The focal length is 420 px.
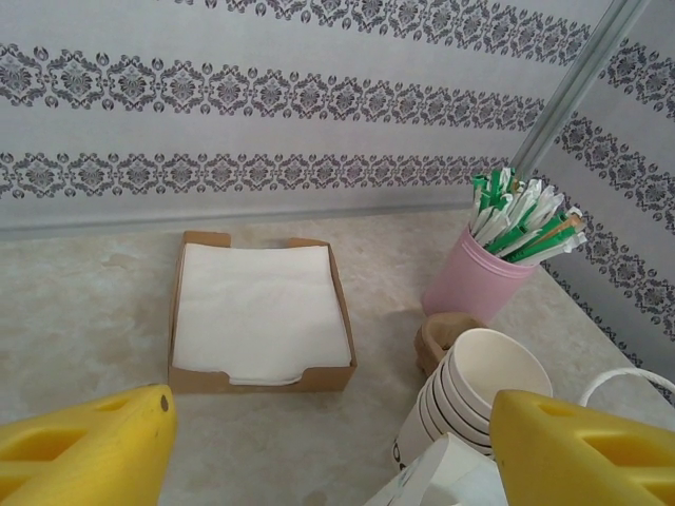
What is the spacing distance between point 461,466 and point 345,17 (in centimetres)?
55.0

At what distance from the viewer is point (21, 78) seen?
0.460m

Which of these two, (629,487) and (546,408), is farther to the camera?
(546,408)

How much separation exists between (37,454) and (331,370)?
416 mm

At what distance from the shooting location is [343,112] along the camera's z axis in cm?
65.4

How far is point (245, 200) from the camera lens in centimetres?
70.2

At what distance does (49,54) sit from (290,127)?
31.1 centimetres

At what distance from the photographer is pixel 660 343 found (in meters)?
0.700

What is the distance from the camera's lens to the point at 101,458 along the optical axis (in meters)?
0.066

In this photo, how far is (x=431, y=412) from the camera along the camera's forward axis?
0.368 meters

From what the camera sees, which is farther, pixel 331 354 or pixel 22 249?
pixel 22 249

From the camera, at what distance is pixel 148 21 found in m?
0.468

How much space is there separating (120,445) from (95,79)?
0.540 meters

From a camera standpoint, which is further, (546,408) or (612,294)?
(612,294)

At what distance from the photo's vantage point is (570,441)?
0.067 m

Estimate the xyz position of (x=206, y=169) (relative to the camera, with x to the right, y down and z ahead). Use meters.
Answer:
(-0.189, -0.133, 0.631)

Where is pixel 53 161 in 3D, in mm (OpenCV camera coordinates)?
(-361, -124, 535)

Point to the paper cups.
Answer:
[480,390]
